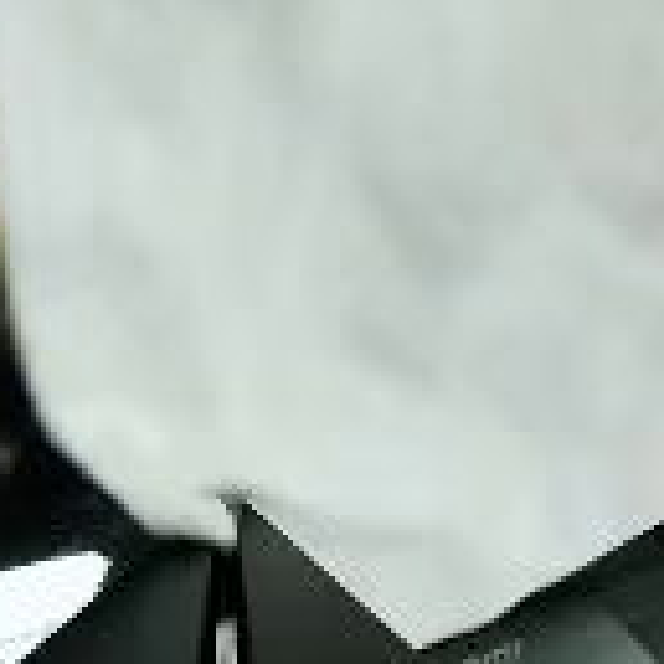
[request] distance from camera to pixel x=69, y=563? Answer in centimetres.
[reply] About 16.5 centimeters.
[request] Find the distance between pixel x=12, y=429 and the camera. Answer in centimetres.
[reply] About 15.1 centimeters.
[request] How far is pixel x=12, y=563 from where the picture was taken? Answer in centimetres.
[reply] About 16.0 centimeters.
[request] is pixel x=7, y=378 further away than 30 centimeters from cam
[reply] No.
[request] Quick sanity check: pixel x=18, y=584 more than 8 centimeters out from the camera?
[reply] Yes.
